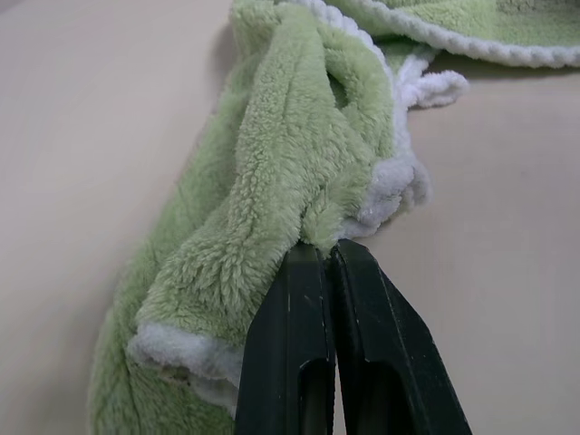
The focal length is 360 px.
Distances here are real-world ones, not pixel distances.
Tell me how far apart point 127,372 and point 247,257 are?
1.77 inches

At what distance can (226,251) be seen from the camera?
0.09m

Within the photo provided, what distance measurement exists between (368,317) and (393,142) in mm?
66

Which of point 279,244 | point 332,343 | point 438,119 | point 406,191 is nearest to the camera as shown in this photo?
point 332,343

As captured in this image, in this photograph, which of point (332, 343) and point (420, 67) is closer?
point (332, 343)

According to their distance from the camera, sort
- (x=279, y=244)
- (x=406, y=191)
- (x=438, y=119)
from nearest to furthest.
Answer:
(x=279, y=244) < (x=406, y=191) < (x=438, y=119)

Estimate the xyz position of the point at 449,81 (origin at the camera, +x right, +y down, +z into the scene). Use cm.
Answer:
(7.0, -6.1, 15.5)

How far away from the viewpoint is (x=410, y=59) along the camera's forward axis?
0.531 feet

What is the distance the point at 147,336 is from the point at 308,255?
0.137 ft

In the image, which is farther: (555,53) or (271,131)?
(555,53)

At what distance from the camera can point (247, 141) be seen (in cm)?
10.0

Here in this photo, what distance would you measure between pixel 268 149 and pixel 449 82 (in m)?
0.10

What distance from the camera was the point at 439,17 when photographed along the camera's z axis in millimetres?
160

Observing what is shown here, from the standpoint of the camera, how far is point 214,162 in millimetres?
130

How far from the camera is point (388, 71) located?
0.13m

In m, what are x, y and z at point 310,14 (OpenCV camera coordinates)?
(0.008, -0.081, 0.140)

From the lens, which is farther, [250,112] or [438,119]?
[438,119]

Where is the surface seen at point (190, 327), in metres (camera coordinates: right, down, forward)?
(-0.023, 0.025, 0.082)

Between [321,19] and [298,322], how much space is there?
0.12 m

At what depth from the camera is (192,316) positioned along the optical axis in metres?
0.08

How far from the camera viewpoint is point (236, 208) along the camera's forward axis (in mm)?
91

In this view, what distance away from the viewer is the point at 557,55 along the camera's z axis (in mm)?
160
